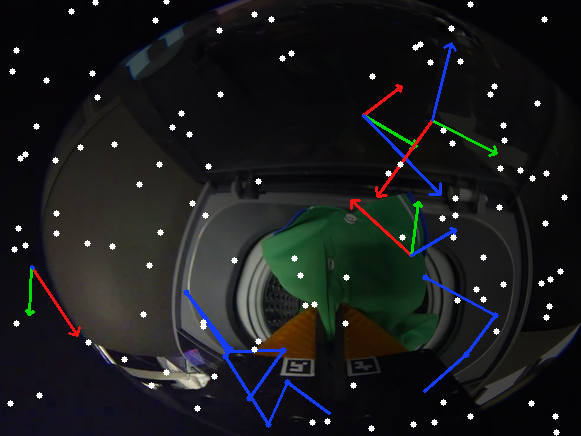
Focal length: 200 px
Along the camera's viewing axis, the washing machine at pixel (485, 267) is 11.9 centimetres out.
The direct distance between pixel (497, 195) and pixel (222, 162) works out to 34.5 centimetres.
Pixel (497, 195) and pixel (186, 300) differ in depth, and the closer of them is pixel (497, 195).
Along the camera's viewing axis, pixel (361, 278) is 13.3 centimetres out.
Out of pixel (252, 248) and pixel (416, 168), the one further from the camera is pixel (252, 248).
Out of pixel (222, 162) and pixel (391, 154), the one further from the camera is pixel (222, 162).
